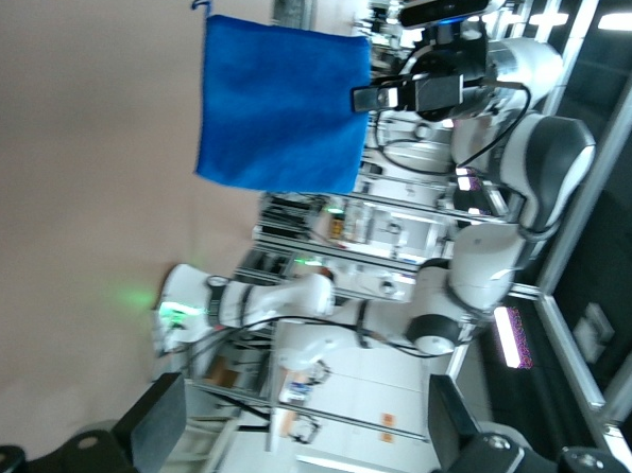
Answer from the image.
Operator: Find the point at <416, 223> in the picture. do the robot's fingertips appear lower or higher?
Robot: lower
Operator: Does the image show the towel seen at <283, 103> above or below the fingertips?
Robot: above
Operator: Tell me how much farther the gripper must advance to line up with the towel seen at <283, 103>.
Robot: approximately 279 mm
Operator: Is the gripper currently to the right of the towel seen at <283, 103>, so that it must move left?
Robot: yes
